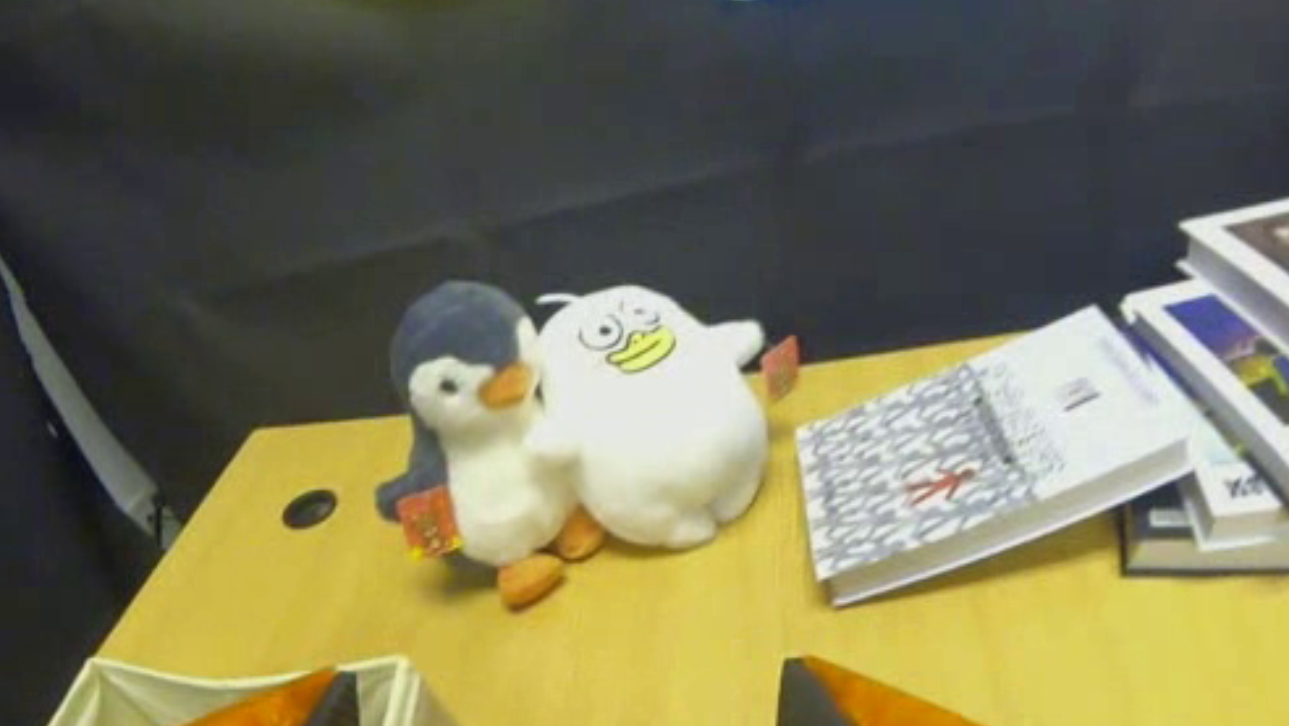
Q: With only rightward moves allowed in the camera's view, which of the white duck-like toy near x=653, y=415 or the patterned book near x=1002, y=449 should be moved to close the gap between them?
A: the white duck-like toy
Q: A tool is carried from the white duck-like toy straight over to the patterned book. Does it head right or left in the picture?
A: right
